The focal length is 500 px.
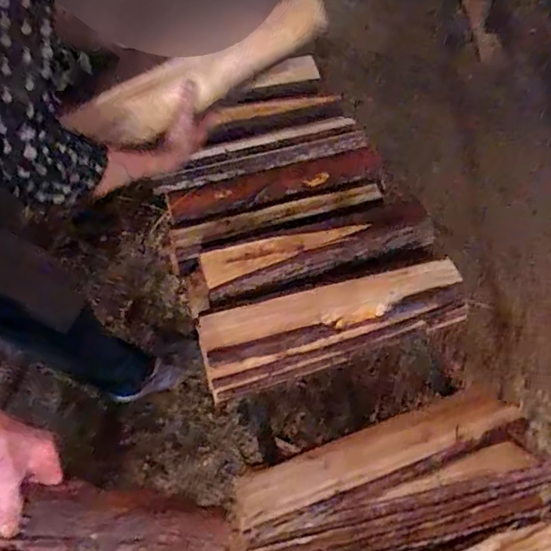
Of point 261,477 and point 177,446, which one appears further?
point 177,446

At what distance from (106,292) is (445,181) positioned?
104.6 cm

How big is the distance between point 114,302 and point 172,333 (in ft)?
0.571

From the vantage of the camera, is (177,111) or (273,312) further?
(273,312)

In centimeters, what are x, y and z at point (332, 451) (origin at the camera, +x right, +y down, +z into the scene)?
(9.6, 29.7, 88.0)

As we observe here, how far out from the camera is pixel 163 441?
1138mm

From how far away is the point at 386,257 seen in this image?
1.088 m

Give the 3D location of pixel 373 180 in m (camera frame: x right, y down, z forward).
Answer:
(0.243, -0.237, 1.254)

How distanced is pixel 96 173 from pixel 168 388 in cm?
71.9

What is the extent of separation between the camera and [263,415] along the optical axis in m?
1.154

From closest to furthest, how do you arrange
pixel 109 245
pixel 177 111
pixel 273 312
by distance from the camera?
pixel 177 111
pixel 273 312
pixel 109 245

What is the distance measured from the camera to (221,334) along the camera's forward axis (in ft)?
3.156

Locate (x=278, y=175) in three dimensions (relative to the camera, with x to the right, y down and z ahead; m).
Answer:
(0.007, -0.252, 1.251)

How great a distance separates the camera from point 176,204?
1.227 m

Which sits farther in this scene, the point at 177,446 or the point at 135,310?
the point at 135,310

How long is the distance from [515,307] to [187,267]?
868 mm

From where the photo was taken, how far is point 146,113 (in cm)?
73.2

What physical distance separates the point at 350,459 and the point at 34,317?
2.504 ft

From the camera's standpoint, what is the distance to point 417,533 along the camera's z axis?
796mm

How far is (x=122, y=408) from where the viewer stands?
1.179 m

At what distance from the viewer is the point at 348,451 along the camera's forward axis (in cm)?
87.5

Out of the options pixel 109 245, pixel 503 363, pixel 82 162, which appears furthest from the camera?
pixel 109 245

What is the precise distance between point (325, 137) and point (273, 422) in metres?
0.715
